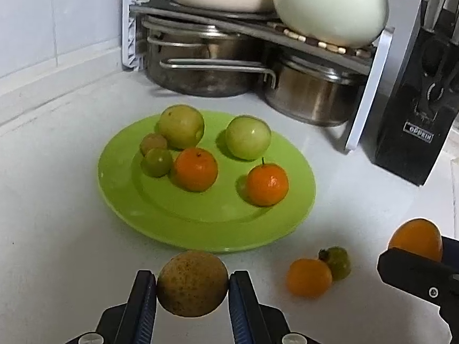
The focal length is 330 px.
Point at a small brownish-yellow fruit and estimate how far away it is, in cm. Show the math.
Pixel: (194, 281)
Opposite edges: (192, 250), (192, 317)
Size in pixels = 317 - 250 = 67 px
Physical size ≈ 2.5 cm
Distance = focal length × physical size / size in pixels = 330 × 2.5 / 67 = 12.3 cm
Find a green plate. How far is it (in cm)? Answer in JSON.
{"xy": [215, 220], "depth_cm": 29.3}
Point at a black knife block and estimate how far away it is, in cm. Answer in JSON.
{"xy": [410, 136], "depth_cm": 34.7}
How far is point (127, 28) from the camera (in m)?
0.48
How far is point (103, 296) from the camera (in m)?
0.23
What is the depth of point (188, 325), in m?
0.22
